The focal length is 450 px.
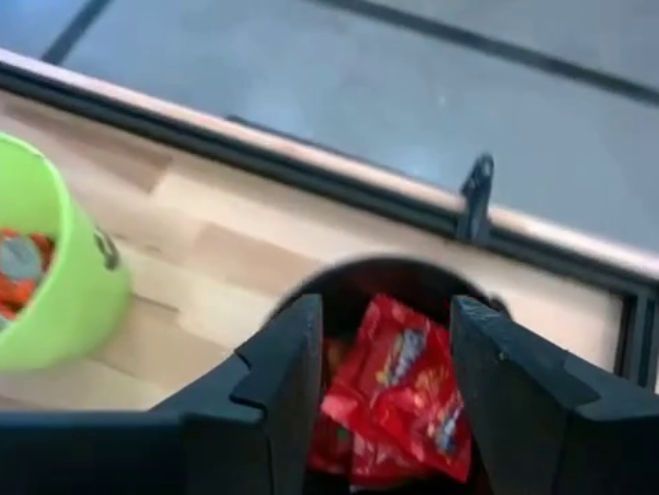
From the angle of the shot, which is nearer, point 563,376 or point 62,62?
point 563,376

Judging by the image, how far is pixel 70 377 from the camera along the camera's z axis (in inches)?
13.28

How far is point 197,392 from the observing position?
65mm

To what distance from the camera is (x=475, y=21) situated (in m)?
1.538

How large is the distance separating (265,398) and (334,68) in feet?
5.072

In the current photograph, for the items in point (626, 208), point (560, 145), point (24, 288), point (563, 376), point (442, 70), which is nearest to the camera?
point (563, 376)

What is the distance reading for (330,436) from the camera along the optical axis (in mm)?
276

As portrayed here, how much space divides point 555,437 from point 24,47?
197.8 cm

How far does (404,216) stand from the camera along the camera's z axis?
359mm

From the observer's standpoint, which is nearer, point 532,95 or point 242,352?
point 242,352

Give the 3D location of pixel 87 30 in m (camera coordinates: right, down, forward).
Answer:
(-0.837, -0.750, 1.584)

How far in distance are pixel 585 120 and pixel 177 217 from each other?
1.422m

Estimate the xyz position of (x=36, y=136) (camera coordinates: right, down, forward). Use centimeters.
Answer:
(-26.2, -9.9, 41.3)

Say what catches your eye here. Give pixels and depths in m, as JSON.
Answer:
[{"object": "black cup", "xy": [385, 282], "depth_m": 0.261}]

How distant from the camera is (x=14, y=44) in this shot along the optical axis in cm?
157.5

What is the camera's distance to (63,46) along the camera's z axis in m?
1.563

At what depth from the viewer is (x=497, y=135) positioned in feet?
4.471

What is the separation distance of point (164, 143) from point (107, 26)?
1497mm
